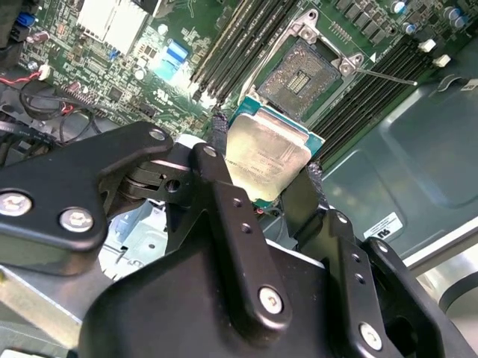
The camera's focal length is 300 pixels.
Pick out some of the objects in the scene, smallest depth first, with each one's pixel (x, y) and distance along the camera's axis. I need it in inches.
1. black memory slot: [246, 11], 9.3 in
2. black memory slot: [267, 27], 9.6 in
3. black memory slot: [247, 37], 9.7 in
4. black memory slot: [228, 45], 9.9 in
5. green motherboard: [178, 65], 10.4 in
6. black memory slot: [241, 70], 10.4 in
7. metal cpu socket: [302, 74], 10.4 in

